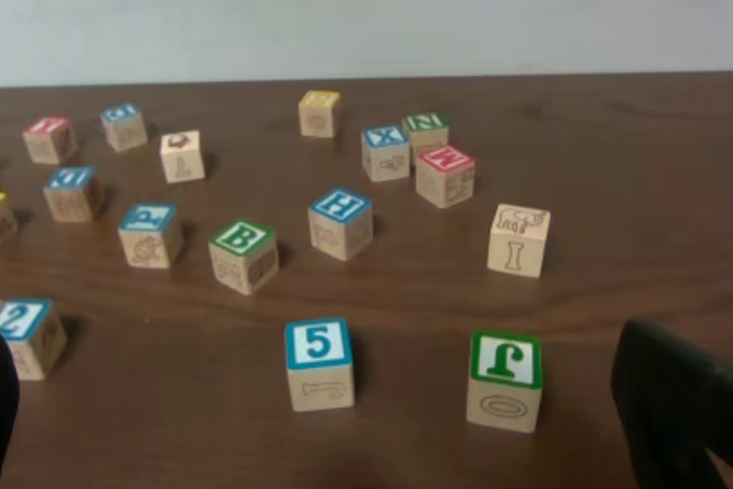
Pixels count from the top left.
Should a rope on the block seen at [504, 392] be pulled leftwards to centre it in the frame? yes
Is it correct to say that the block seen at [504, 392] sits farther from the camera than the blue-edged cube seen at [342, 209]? no
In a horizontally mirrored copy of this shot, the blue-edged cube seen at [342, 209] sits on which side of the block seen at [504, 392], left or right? right
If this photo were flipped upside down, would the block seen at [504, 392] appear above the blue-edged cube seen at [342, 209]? yes
